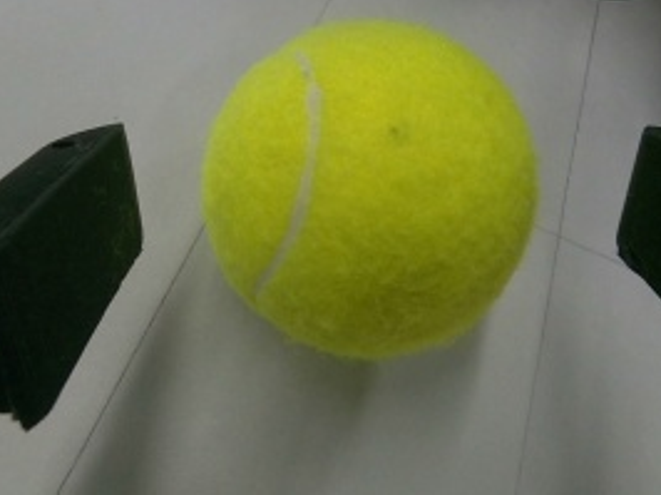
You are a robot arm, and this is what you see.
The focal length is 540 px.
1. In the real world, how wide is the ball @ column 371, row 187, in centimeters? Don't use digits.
six centimetres
